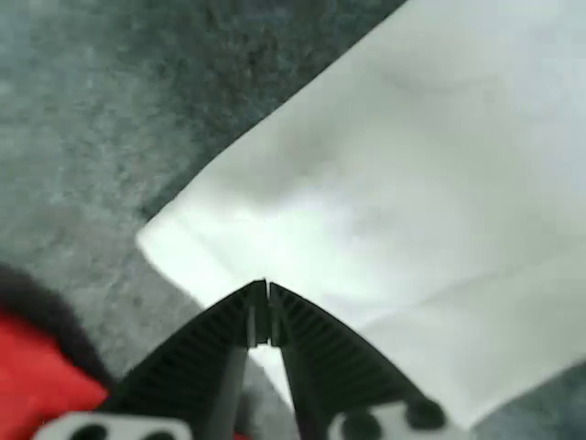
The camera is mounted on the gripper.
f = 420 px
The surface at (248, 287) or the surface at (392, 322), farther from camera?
the surface at (392, 322)
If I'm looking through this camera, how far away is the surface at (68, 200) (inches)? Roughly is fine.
6 in
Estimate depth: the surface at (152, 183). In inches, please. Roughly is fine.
6 in
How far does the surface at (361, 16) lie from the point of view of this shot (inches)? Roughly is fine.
5 in
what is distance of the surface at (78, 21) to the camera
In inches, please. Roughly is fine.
5 in
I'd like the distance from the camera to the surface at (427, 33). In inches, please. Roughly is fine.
5 in
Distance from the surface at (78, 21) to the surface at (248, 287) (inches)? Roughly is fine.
4 in
